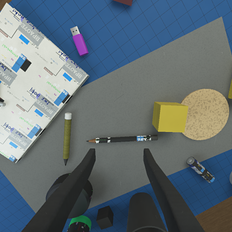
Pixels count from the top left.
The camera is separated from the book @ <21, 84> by 231 millimeters.
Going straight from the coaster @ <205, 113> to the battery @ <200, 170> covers 113 millimeters.
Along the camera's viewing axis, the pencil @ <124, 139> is 248 millimeters out.
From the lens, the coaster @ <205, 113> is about 233 millimeters away.
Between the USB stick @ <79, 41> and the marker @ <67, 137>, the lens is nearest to the USB stick.
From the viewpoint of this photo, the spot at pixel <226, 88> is 224 millimeters away.
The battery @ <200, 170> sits 245 millimeters from the camera.
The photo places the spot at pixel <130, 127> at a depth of 252 millimeters.
